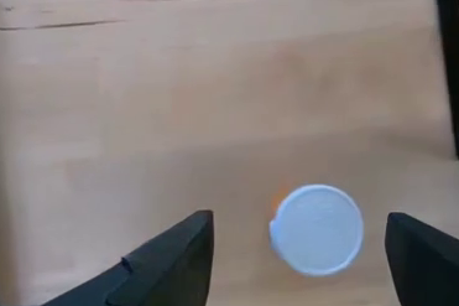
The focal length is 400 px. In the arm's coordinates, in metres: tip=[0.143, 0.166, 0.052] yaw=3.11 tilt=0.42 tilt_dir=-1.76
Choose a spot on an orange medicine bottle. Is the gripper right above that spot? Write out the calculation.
Orange medicine bottle: pixel (316, 229)
Spot straight below the gripper: (304, 229)
Offset right in the picture: about 0.004 m
Offset up in the picture: about 0.000 m
Picture right, in the arm's axes = (cos(yaw), sin(yaw)) = (cos(3.11), sin(3.11)) = (-1.000, 0.032)
Picture up, in the arm's axes = (-sin(yaw), cos(yaw)) = (-0.032, -1.000)
Move = offset right * picture right + offset up * picture up = 0.004 * (-1.000, 0.032) + 0.000 * (-0.032, -1.000) = (-0.004, 0.000) m
New position = tip + move = (0.143, 0.166) + (-0.004, 0.000) = (0.139, 0.166) m
Distance to move = sqrt((-0.004)^2 + 0.000^2) = 0.004 m
Lined up (within 0.02 m)? 0.004 < 0.02, so yes
